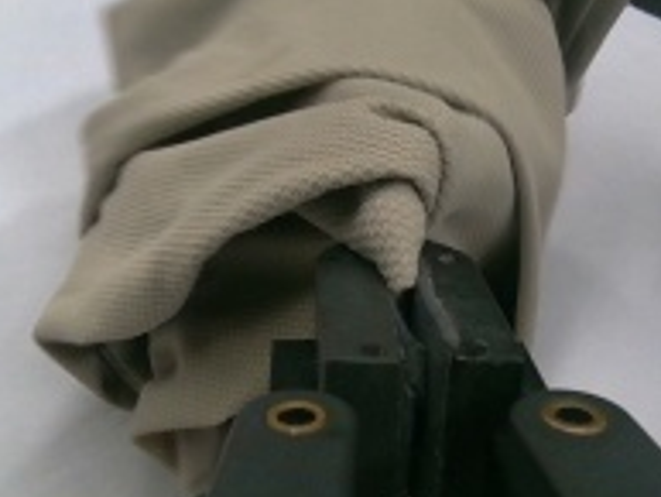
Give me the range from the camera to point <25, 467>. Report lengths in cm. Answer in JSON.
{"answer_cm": 16.1}

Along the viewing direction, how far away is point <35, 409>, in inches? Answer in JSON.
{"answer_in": 6.8}

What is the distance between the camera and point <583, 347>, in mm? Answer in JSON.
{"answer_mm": 233}

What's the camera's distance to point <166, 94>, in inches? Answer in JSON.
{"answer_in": 5.1}

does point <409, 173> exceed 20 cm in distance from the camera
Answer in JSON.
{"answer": false}

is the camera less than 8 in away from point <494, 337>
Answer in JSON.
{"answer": true}

